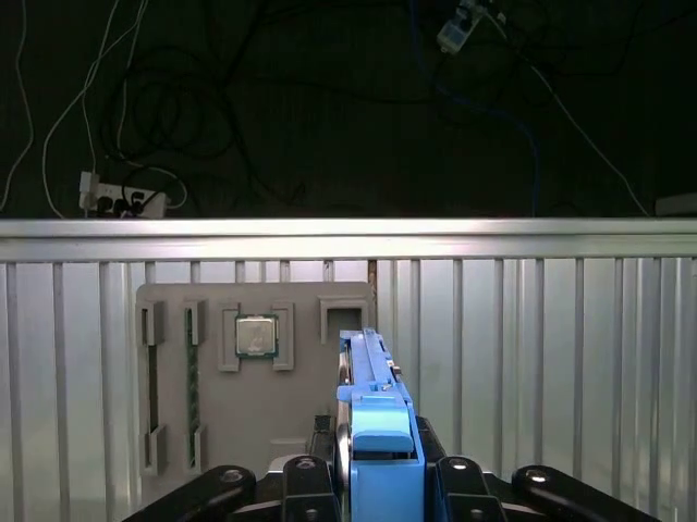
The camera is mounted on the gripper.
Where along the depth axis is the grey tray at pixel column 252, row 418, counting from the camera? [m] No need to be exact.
0.38 m.

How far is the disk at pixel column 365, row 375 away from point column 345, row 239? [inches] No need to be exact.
9 in.

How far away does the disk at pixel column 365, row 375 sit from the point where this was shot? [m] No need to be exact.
0.16 m.

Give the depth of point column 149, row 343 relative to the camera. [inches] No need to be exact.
14 in.

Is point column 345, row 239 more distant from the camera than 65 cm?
Nope.

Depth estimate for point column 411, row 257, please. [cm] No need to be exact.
40 cm.

